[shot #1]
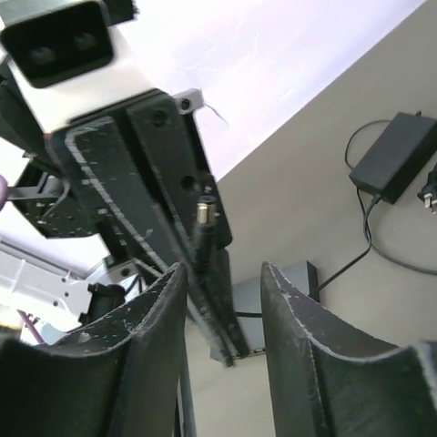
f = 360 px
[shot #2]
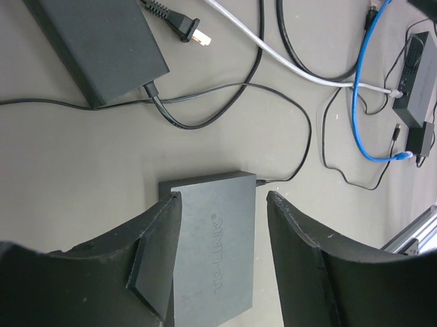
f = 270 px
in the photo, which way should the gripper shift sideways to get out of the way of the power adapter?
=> Right.
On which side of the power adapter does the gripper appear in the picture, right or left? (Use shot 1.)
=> Left.
